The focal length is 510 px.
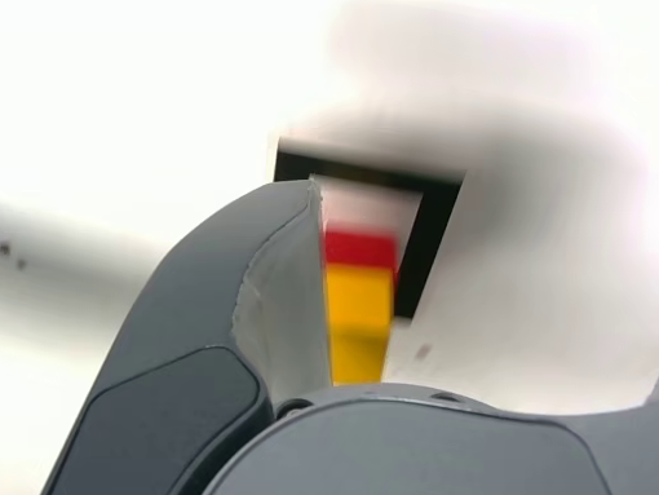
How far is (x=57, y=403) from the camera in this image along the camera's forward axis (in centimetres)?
39.9

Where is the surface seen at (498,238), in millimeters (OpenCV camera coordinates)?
(93, -5, 281)

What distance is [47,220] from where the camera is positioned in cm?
29.5

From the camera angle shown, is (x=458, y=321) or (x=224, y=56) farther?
(x=458, y=321)

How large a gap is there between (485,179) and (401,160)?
0.044 meters

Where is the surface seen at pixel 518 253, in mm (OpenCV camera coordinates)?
(106, 3, 285)

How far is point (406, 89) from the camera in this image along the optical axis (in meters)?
0.236

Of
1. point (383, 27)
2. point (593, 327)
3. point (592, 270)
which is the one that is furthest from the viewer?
point (593, 327)

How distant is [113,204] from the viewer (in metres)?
0.285

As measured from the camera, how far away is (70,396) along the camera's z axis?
39.1 cm

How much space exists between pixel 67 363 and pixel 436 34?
1.103 feet

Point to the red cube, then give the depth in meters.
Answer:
(359,250), 0.271 meters

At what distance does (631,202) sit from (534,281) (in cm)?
6.6

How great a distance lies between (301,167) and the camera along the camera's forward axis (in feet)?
0.864

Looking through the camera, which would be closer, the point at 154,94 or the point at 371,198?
the point at 154,94

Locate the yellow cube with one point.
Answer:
[357, 322]

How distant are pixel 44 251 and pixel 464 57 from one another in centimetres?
26.8

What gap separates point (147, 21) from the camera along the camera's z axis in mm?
226

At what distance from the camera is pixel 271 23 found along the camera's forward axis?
22.3cm
